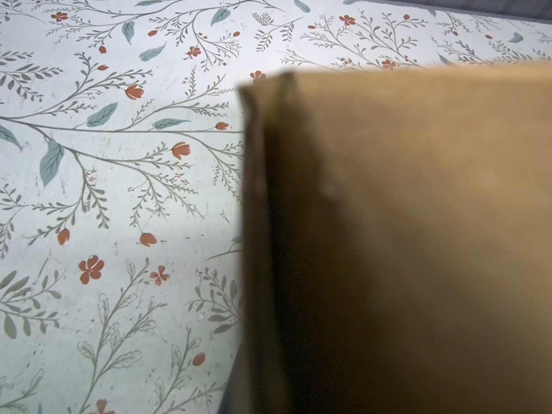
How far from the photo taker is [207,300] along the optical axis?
0.175m

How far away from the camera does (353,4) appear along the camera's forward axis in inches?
13.22

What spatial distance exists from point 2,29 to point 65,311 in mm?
271

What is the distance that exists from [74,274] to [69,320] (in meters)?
0.027

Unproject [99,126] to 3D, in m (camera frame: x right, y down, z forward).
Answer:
(-0.148, -0.063, 0.212)

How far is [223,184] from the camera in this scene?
0.210 m

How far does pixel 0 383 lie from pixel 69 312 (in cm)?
4.4

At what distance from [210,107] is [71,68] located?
13.4 centimetres

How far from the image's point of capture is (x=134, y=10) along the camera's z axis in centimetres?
27.4

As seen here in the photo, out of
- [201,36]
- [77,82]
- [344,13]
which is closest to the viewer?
[77,82]

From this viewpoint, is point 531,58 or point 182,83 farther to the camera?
point 531,58

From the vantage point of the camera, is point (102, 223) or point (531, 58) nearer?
point (102, 223)

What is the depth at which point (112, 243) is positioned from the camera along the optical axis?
17.7cm

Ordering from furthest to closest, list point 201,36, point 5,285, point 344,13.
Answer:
1. point 344,13
2. point 201,36
3. point 5,285

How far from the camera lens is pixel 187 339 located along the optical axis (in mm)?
164

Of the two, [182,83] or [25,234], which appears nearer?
[25,234]

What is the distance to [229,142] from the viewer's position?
0.226 m

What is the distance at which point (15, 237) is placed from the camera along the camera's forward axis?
0.168 meters

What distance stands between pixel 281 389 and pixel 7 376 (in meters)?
0.172

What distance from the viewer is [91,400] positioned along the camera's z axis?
14.3 centimetres

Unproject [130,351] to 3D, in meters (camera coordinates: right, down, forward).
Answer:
(-0.088, 0.082, 0.155)

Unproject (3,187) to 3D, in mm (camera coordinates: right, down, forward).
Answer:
(-199, -13, 179)

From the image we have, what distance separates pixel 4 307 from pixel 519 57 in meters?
0.540
